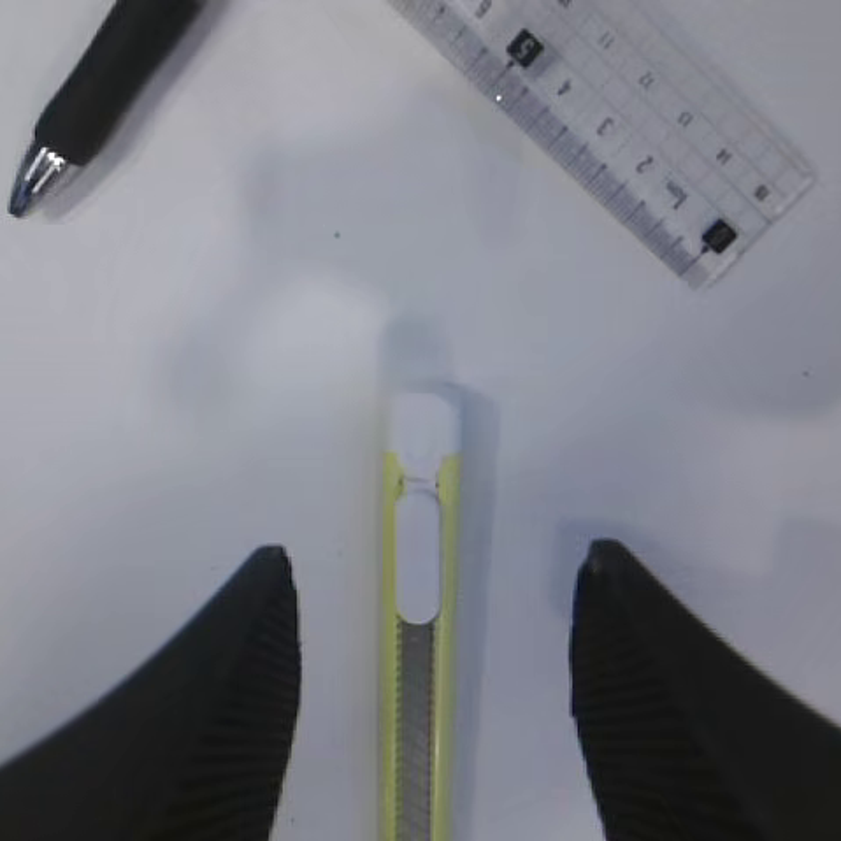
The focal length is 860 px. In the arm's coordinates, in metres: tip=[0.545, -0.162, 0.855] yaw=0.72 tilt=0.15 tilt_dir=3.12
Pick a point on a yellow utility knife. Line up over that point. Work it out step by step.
Yellow utility knife: pixel (425, 416)
Going straight down, the gripper lands at: (452, 442)
Error right in the picture ≈ -0.005 m
Error up in the picture ≈ 0.005 m
Picture right, in the arm's axes = (cos(yaw), sin(yaw)) = (cos(0.72), sin(0.72)) = (0.752, 0.659)
Picture up, in the arm's axes = (-sin(yaw), cos(yaw)) = (-0.659, 0.752)
Move = error right * picture right + error up * picture up = -0.005 * (0.752, 0.659) + 0.005 * (-0.659, 0.752) = (-0.007, 0.000) m
Target = tip + move = (0.545, -0.162) + (-0.007, 0.000) = (0.538, -0.162) m
Length of the move = sqrt((-0.007)^2 + 0.000^2) = 0.007 m
Lined up already (within 0.02 m)? 0.007 < 0.02, so yes
